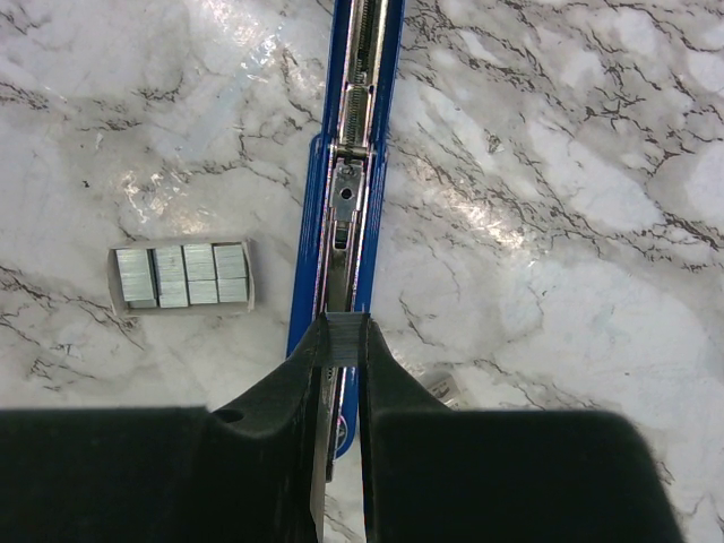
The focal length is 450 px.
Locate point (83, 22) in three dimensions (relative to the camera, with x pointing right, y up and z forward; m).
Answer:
(-0.108, 0.096, 0.168)

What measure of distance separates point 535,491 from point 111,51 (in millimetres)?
206

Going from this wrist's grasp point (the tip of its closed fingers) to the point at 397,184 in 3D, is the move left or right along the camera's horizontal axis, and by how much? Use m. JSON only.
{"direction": "right", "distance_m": 0.020}

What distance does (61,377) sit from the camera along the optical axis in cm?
20.4

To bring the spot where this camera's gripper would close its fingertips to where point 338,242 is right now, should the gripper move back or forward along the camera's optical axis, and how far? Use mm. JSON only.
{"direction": "forward", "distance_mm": 21}

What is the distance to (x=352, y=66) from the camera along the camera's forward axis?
0.514ft

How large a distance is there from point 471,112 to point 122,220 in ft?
0.51

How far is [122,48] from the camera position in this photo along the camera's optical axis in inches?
6.74

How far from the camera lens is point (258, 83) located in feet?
0.58

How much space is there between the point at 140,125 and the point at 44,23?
48mm

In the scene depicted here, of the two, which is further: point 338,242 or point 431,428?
point 338,242

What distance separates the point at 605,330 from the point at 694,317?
4.5 cm

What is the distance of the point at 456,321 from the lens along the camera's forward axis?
0.21 metres

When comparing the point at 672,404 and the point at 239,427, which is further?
the point at 672,404

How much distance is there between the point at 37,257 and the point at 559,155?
23.0 cm

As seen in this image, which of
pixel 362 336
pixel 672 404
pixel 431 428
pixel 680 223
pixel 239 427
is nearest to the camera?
pixel 431 428

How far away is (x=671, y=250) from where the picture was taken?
205mm

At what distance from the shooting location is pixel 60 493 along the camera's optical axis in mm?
31

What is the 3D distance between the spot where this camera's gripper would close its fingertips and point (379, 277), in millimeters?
56

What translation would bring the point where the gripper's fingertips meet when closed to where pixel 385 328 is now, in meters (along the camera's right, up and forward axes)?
(0.015, -0.006, 0.058)

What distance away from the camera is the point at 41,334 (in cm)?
19.8

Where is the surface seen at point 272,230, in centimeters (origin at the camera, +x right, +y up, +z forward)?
(-4.0, 1.9, 19.2)

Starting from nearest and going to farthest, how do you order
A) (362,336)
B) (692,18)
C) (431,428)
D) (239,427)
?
(431,428) → (239,427) → (362,336) → (692,18)

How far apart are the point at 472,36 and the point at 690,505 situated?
0.27 metres

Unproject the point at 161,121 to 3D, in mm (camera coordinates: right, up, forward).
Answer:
(-83, 62, 179)

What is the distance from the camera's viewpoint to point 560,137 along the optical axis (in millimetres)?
189

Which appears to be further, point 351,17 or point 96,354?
point 96,354
